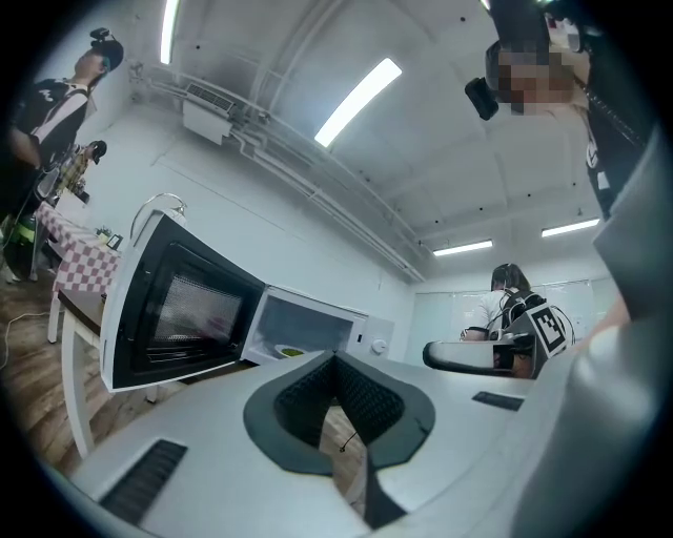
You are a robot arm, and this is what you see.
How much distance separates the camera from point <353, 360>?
3.4 inches.
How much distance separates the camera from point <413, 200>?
114.9 inches.
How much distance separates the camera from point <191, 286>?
8.1 inches.
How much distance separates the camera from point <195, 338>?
9.0 inches.
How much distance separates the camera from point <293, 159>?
89.1 inches.
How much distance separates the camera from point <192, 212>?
68.6 inches.
